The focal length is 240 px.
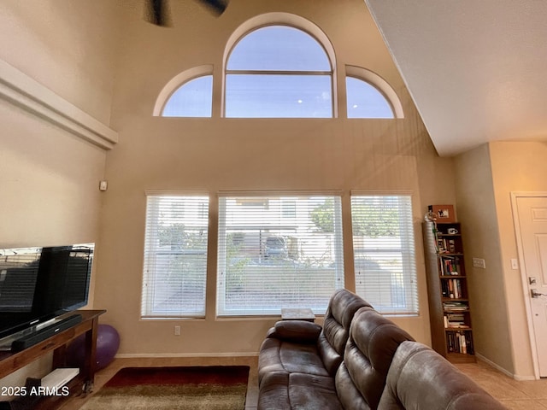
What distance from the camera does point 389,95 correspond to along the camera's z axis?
12.7ft

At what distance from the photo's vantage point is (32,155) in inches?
95.8

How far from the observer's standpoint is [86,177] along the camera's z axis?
123 inches

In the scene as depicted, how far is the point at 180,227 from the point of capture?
134 inches

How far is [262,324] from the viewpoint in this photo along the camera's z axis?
3.25 m

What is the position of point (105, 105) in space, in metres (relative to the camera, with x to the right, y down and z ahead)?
(-2.44, -1.44, 3.47)

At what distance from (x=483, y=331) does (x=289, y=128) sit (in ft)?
12.3

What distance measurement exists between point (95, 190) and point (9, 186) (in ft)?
3.46

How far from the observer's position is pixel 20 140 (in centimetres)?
231

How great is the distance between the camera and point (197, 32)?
376cm

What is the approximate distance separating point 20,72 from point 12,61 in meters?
0.21

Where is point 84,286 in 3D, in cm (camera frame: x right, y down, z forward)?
(-203, 88, 257)

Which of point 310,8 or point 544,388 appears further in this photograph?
point 310,8

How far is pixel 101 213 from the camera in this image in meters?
3.36

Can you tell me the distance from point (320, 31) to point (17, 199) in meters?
4.48

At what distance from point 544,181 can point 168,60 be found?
5375 millimetres

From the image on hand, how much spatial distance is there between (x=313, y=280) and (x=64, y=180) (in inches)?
132

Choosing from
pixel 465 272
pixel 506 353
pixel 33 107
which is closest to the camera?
pixel 33 107

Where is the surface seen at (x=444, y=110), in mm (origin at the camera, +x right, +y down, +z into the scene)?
(1861, -1031, 2615)

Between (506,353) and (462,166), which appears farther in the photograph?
(462,166)

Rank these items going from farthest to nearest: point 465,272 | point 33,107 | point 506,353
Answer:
point 465,272 → point 506,353 → point 33,107

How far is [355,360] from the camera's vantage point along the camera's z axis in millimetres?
1680

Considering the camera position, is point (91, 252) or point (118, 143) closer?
point (91, 252)
